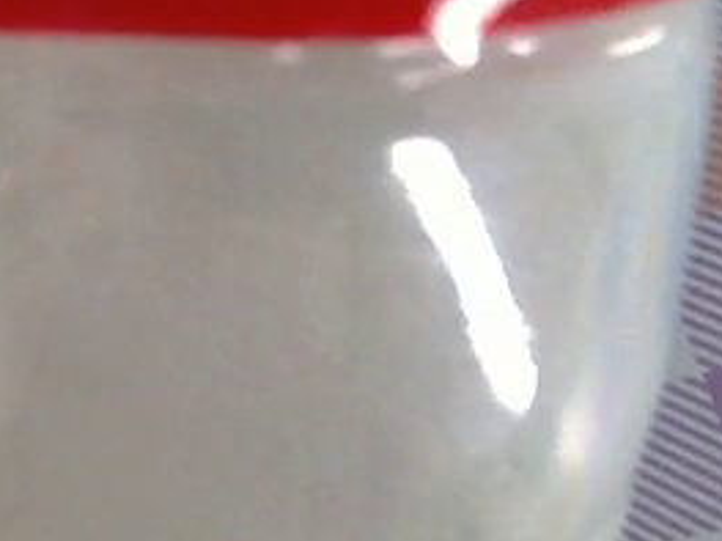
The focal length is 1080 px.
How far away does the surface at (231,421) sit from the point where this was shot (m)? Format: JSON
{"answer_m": 0.050}
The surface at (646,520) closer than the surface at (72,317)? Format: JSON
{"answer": false}
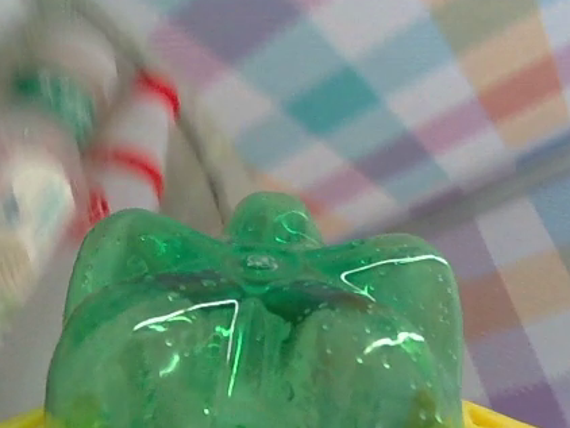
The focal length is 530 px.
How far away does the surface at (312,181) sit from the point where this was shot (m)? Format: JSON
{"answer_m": 0.740}
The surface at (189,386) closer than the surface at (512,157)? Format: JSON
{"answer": true}
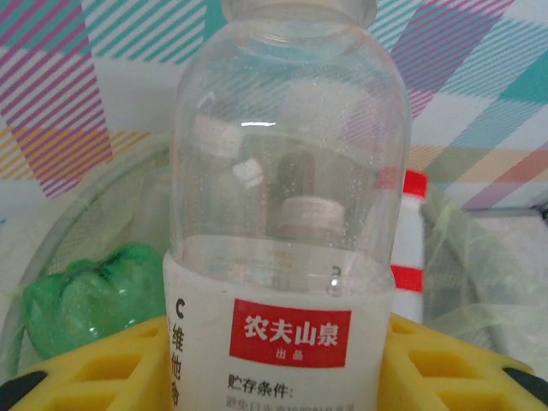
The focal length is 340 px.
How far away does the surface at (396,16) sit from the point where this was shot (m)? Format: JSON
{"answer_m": 0.285}
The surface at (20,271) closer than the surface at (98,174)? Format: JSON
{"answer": true}
